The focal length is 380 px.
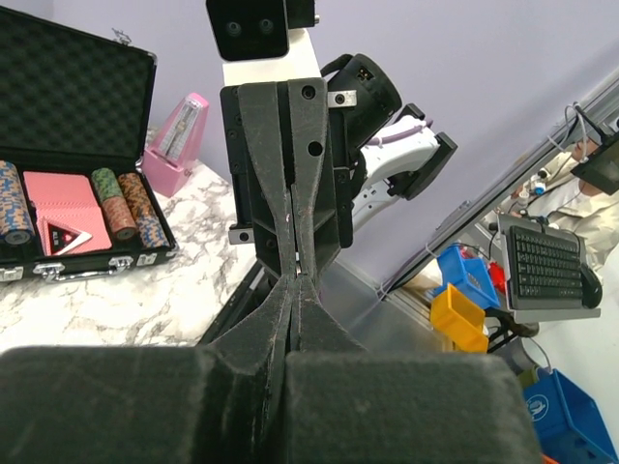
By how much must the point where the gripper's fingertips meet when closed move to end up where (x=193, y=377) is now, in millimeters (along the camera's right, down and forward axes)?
(-5, -5, -113)

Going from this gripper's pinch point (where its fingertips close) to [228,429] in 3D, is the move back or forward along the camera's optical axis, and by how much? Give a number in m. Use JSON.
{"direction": "back", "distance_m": 0.101}

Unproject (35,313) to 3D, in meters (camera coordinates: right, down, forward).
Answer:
(-0.369, 0.103, 0.500)

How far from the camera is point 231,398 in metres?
0.046

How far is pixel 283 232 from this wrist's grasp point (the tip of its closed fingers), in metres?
0.033

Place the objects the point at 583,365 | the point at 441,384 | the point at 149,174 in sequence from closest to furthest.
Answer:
the point at 441,384, the point at 149,174, the point at 583,365

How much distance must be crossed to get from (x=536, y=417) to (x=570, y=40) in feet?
6.648

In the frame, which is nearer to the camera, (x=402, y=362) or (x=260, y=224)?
(x=402, y=362)

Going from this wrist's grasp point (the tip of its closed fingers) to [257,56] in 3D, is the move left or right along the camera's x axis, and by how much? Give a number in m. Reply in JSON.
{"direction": "left", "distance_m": 0.026}

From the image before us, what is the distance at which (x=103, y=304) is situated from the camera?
1.837 feet

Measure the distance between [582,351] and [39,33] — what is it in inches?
119.21

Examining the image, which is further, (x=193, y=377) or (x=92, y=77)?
(x=92, y=77)

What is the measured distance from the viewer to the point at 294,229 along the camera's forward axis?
17.8cm

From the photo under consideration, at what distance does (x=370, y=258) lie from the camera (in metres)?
0.973

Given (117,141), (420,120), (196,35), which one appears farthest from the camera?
(196,35)

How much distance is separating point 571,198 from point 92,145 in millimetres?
1545

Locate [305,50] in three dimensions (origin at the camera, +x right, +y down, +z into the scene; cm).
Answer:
(-0.4, -11.3, 22.9)

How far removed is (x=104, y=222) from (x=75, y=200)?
58mm

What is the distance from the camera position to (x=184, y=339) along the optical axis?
600 mm

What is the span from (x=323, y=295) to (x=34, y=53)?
672mm

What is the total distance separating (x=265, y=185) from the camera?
0.190 m

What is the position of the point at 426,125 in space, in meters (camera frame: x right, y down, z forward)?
(0.150, -0.146, 0.495)

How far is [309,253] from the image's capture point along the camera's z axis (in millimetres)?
169

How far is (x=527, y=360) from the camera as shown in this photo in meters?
2.437

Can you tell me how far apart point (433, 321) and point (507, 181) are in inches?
17.45

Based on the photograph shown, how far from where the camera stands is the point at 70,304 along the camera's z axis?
0.533 m

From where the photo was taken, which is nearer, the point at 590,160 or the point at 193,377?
the point at 193,377
